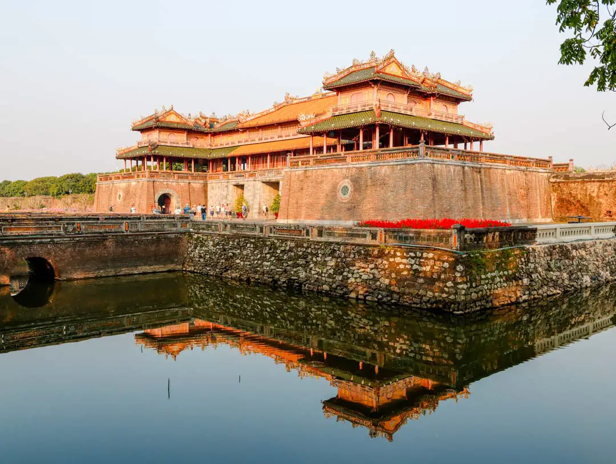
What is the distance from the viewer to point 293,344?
14930mm

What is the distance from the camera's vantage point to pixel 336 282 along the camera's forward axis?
19.8m

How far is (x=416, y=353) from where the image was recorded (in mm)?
13828

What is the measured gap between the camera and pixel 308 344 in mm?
14875

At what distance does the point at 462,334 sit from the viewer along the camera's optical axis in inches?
595

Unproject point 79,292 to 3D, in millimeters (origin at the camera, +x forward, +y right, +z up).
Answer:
(21141, -9723, -2561)

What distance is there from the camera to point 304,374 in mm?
12562

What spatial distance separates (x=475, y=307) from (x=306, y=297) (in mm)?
6636

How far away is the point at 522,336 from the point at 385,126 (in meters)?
18.7

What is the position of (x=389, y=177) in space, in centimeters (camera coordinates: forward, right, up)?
(2664, 439, 292)

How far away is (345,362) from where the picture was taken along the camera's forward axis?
1329cm

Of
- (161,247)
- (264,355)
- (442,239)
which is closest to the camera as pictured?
(264,355)

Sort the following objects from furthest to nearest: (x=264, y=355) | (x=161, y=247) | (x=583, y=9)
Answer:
(x=161, y=247), (x=264, y=355), (x=583, y=9)

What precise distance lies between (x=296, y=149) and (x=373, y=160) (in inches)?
517

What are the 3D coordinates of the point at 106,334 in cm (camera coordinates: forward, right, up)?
(1589, -643, -328)

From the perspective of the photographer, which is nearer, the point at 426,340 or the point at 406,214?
the point at 426,340

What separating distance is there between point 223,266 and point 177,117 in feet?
86.3

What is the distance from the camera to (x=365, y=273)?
62.6ft

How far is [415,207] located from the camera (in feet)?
84.5

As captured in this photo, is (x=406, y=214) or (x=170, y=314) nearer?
(x=170, y=314)

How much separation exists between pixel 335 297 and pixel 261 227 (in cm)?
603

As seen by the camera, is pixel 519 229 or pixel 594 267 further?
pixel 594 267

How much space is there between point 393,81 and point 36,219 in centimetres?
2126
